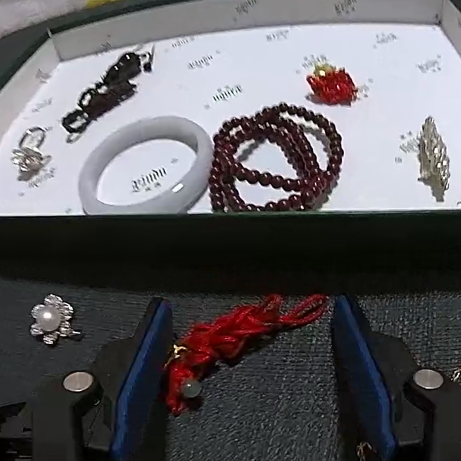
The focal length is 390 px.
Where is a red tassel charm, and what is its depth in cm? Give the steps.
Position in the image: (334, 87)
Opposite edges: (306, 77), (357, 93)
Apparent span = sqrt((357 - 306)^2 + (93 - 77)^2) = 53 px
True span ≈ 2.8 cm
Distance from the camera = focal length * true span / apparent span = 390 * 2.8 / 53 = 20.6 cm
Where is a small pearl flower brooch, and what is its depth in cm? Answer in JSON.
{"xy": [53, 315], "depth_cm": 13.5}
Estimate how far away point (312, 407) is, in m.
0.108
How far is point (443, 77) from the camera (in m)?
0.200
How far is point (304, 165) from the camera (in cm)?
16.3
